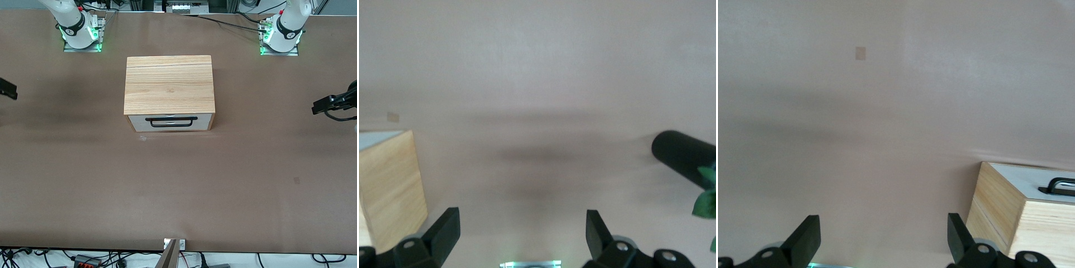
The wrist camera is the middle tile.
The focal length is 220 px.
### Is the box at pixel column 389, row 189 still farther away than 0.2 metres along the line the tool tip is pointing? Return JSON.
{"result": true}

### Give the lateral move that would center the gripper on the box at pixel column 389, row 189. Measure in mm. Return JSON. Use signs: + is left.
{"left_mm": 305}

